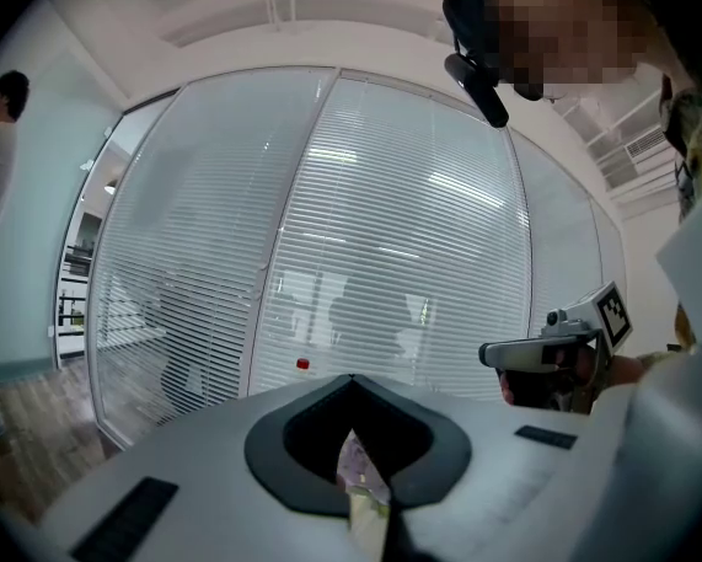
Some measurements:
(1) How far from point [224, 374] is point [413, 235], in inches? Number only.
Solution: 31.2
(2) How far from point [354, 213] is point [219, 273], in inches? Number only.
Solution: 19.4
(3) Has point [251, 376] got more than 40 inches of space between it and the camera?
Solution: No
(4) How long would a straight line from point [251, 376] to point [429, 162] be, in inches? Number only.
Solution: 40.2
(5) Please compare point [429, 162] and point [224, 374] and say which is nearer to the camera.
Solution: point [224, 374]
(6) Estimate how far from the lens point [437, 256] is. Give it in inches. Number only.
Solution: 23.9
(7) Point [413, 235] — depth, in inches? Number only.
Solution: 23.9
